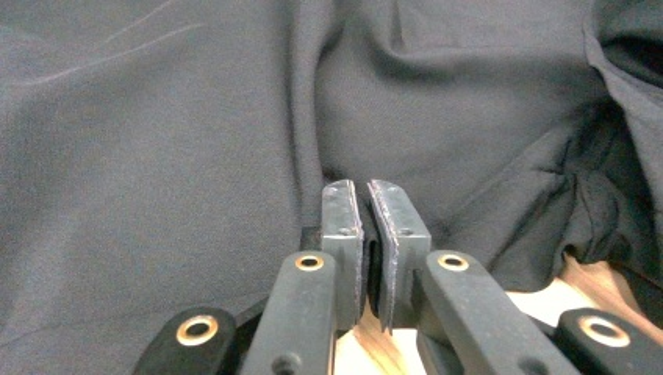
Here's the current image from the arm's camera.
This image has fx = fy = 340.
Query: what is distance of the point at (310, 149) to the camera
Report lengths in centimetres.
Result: 12.9
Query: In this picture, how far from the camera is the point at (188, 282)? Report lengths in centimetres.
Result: 10.8
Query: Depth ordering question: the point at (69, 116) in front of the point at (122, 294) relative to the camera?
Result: no
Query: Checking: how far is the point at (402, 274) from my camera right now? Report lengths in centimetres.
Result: 7.6
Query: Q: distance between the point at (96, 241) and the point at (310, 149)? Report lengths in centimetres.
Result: 8.0
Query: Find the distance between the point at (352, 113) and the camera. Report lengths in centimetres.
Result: 13.9
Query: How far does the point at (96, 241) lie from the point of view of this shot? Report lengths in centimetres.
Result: 11.3
